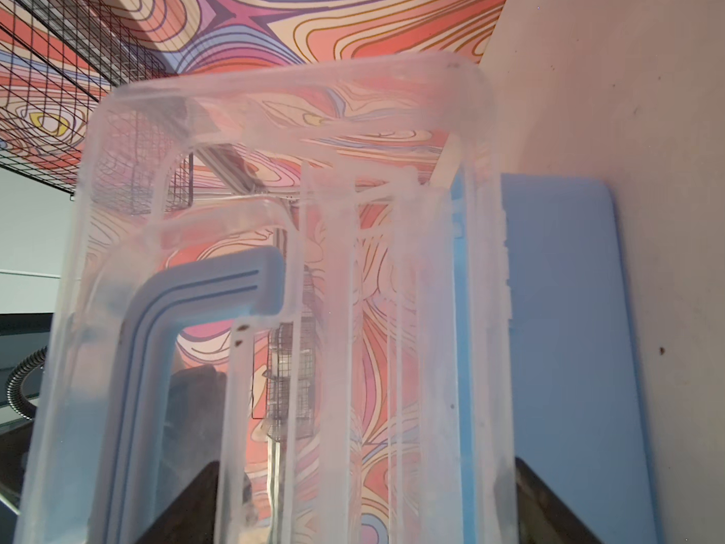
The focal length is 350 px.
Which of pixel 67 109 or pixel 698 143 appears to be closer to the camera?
pixel 698 143

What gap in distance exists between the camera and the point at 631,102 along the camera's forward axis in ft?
0.531

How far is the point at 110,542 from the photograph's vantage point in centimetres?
7.9

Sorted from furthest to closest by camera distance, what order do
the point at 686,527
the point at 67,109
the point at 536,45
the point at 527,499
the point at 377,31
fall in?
the point at 67,109 → the point at 377,31 → the point at 536,45 → the point at 686,527 → the point at 527,499

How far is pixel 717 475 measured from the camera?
0.384ft

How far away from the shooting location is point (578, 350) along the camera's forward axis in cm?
15.2

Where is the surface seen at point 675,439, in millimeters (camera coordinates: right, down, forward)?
(120, 60, 133)

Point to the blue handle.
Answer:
(204, 288)

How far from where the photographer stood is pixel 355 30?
1.374 ft

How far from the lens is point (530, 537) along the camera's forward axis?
7.6cm

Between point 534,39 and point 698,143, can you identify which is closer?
point 698,143

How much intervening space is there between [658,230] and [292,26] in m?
0.428

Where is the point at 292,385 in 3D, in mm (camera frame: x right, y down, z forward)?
(-24, 35, 114)

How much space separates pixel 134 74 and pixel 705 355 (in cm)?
60.2

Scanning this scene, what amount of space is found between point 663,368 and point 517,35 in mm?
270

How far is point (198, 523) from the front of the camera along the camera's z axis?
74 millimetres

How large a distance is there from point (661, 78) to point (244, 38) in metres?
0.448

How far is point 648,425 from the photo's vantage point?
0.145 meters
